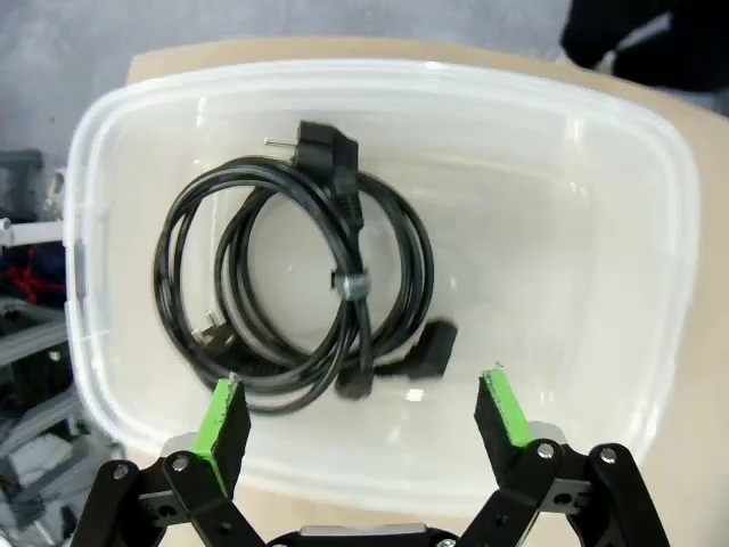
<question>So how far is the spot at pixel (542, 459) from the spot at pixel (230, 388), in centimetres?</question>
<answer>9.7</answer>
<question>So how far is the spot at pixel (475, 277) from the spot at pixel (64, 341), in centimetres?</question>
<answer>144.8</answer>
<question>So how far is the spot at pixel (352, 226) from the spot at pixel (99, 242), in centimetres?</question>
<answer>15.6</answer>
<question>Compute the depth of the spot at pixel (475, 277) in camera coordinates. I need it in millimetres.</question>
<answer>275</answer>
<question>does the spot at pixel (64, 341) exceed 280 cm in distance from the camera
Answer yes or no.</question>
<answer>No.</answer>
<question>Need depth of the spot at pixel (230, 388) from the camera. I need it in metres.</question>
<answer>0.128</answer>
